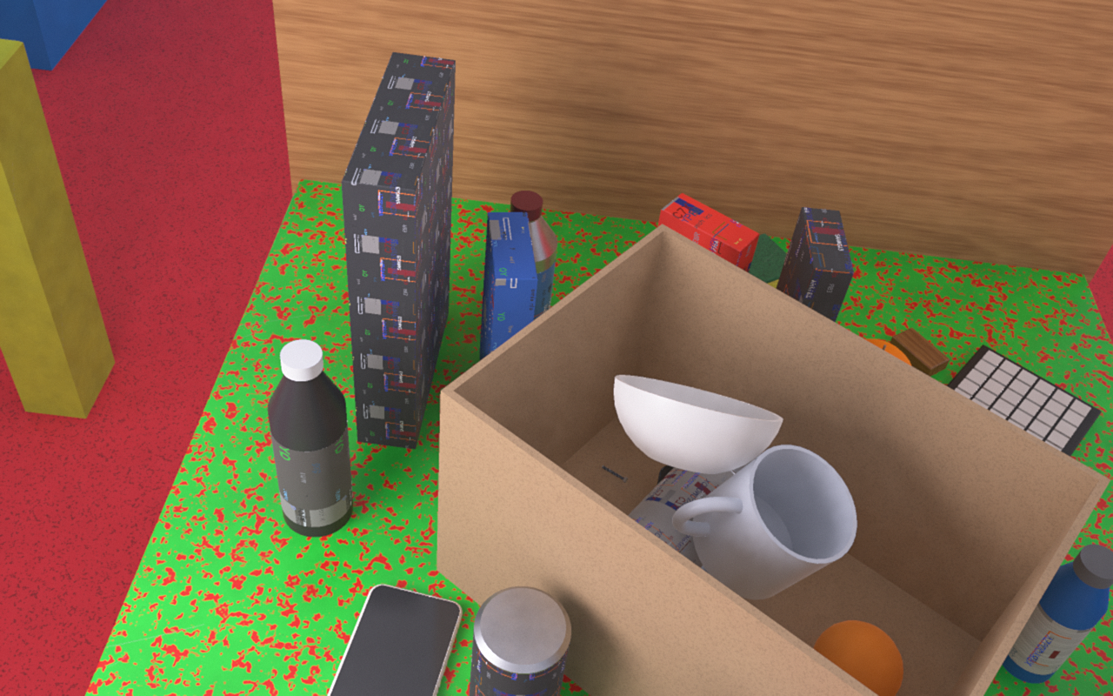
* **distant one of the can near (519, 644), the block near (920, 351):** block
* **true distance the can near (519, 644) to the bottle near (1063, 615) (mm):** 412
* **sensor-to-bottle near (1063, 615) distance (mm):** 805
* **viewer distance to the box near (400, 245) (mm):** 809
